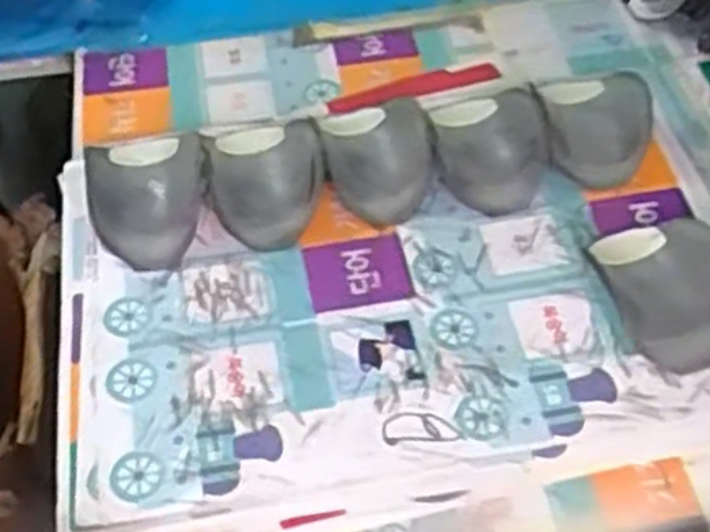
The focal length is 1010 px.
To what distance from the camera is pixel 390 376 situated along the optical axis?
812mm

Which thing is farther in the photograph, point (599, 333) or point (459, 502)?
point (599, 333)

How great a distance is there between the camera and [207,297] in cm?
86.5

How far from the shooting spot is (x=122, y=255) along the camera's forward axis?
88.5 centimetres

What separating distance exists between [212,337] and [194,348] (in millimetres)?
18

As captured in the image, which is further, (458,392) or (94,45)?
(94,45)

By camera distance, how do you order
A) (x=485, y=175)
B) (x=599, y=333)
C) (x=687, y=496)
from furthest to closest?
(x=485, y=175) > (x=599, y=333) > (x=687, y=496)

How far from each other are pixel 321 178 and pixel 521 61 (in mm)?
317

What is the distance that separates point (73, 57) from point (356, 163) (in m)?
0.366

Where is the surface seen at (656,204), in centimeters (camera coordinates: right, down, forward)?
(28.1, -5.8, 93.9)

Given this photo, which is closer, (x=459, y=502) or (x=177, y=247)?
(x=459, y=502)

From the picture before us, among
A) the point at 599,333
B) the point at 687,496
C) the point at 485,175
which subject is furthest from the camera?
the point at 485,175

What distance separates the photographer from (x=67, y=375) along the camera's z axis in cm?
80.6

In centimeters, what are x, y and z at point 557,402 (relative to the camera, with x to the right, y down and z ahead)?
(15.9, 10.8, 79.3)

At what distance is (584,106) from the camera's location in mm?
1012

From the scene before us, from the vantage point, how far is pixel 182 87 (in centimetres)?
107.5

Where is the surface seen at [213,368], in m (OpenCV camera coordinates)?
(-0.114, 0.083, 0.811)

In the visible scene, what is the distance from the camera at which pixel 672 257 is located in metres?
0.883

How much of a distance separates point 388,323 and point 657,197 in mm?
298

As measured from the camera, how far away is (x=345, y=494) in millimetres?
744

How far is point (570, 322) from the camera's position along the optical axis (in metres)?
0.846

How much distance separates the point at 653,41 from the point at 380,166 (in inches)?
15.57

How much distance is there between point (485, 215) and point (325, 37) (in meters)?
0.318
